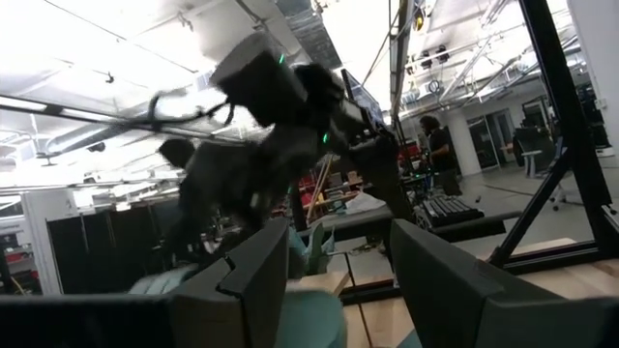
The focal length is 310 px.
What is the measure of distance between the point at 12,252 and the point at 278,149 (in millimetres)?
5359

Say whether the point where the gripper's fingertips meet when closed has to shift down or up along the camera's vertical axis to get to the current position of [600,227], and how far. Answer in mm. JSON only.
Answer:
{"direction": "down", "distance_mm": 82}

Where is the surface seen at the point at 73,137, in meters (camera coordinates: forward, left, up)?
(4.305, 3.326, 0.545)

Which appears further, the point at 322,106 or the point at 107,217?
the point at 107,217

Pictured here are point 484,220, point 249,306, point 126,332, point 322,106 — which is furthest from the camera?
point 484,220

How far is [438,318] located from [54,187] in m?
5.57

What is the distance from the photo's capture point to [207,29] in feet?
11.16

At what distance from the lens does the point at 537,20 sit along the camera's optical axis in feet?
2.07

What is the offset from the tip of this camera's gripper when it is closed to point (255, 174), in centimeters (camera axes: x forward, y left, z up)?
(17.2, 6.1, 2.1)

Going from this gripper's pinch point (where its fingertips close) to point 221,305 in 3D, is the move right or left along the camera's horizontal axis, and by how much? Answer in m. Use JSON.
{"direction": "left", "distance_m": 0.025}

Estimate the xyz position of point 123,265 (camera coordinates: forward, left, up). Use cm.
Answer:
(429.9, 261.8, -122.5)

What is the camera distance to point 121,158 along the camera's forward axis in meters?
4.73

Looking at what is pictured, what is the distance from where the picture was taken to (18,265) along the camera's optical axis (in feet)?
12.94

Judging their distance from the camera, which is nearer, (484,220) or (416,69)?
(484,220)

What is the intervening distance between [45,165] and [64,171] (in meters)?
0.22

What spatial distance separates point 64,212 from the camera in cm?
430.3

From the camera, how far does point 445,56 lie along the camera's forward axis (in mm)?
4737

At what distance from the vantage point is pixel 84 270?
413.1 cm

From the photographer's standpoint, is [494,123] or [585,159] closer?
[585,159]

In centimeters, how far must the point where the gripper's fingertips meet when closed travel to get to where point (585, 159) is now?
73.8

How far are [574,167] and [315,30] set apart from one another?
329.7 cm

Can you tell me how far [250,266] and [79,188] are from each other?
550.9 centimetres

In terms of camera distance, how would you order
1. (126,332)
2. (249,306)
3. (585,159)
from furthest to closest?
(585,159), (249,306), (126,332)

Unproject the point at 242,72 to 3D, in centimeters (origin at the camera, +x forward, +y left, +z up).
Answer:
(25.4, 5.7, 8.4)

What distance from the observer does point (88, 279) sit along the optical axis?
13.503ft

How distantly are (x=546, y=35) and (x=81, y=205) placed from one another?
5.41 meters

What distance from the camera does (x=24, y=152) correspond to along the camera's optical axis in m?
4.07
